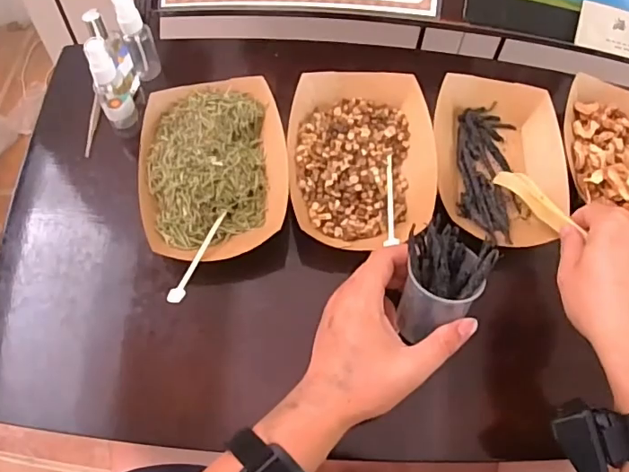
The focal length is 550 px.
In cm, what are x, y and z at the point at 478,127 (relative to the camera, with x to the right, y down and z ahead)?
(15.2, -10.3, 49.3)

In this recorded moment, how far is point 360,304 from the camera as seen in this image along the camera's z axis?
36.3 centimetres

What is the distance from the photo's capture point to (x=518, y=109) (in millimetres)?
498

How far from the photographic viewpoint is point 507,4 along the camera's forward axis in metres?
0.534

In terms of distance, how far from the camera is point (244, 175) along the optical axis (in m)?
0.452

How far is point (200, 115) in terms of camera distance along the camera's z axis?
457mm

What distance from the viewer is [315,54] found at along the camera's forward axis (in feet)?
4.271

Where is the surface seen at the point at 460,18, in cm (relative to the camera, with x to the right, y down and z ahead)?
(15.5, -23.9, 55.0)

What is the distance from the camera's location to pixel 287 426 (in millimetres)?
345

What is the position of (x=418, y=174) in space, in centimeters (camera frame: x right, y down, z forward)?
(8.8, -5.2, 46.0)

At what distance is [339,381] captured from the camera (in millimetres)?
357

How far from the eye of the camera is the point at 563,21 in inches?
21.04
